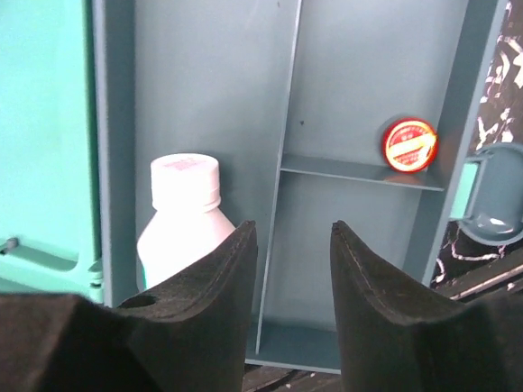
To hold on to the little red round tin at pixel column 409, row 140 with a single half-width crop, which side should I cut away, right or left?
left

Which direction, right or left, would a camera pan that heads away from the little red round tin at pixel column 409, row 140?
left

